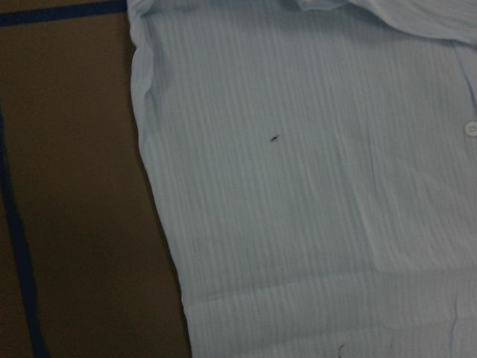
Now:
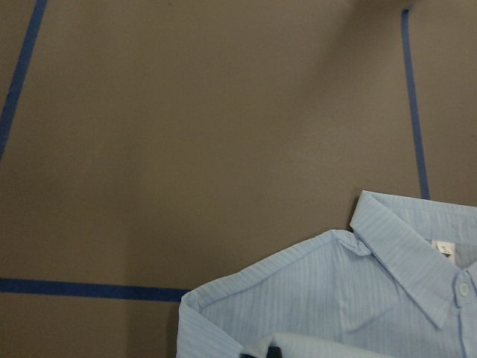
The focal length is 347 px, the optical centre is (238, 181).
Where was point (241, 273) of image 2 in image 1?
out of view
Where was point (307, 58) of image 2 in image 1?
out of view
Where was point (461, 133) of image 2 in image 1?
out of view
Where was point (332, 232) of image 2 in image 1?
out of view
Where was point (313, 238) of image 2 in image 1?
out of view
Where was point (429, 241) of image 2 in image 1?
out of view
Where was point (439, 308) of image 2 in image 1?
out of view
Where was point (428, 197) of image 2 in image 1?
out of view
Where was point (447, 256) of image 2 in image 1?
out of view
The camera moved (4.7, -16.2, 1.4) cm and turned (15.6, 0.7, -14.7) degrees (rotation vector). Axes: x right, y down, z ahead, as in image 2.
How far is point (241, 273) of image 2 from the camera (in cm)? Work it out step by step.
Same point in image 1: out of view, so can't triangulate
Depth by eye ≈ 29.0 cm
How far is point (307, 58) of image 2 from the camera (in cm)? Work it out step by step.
Same point in image 1: out of view, so can't triangulate
Depth by eye ≈ 37.5 cm
